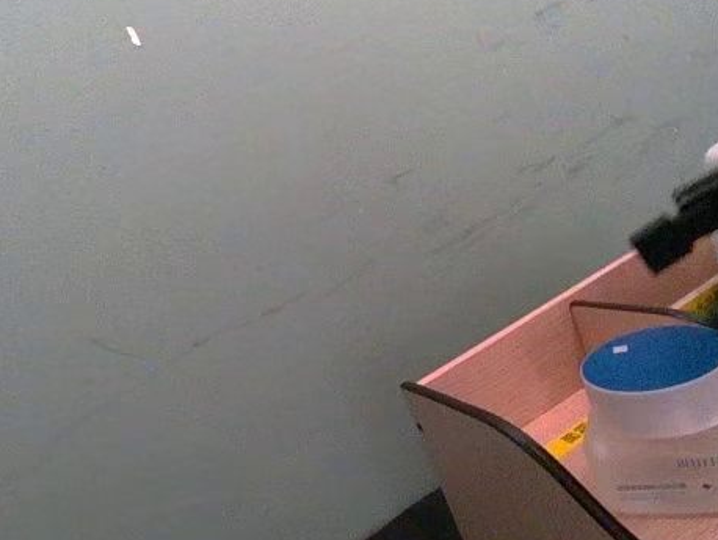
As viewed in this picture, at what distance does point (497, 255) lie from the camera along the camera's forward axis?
0.45 meters

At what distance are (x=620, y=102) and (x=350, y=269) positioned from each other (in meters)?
0.25

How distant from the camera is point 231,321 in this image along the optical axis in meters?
0.38

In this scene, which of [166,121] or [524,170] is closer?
[166,121]

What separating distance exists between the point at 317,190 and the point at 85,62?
0.493ft

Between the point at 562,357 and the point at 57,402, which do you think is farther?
the point at 562,357

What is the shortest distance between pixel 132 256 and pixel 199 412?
106mm

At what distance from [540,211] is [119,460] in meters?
0.33

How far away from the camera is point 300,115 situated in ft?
1.25

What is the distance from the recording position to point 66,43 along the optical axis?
1.062ft

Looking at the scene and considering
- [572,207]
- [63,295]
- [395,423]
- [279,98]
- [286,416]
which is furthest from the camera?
[572,207]

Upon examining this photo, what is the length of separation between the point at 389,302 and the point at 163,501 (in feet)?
0.64

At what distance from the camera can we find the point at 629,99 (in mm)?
480

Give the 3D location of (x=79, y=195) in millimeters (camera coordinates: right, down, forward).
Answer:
(-156, -41, 336)

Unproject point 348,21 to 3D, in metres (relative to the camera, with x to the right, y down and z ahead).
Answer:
(-0.007, -0.152, 0.384)

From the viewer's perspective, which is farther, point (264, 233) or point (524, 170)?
point (524, 170)

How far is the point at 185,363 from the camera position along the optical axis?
14.67 inches

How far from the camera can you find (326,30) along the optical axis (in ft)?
1.24

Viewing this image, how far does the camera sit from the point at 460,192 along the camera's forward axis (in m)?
0.43

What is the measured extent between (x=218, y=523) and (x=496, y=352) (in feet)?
0.69

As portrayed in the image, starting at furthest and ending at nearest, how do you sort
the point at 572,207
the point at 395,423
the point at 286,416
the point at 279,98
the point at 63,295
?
the point at 572,207 → the point at 395,423 → the point at 286,416 → the point at 279,98 → the point at 63,295

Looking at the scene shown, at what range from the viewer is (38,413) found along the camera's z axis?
343 mm

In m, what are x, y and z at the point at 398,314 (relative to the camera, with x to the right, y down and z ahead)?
(0.027, 0.031, 0.426)
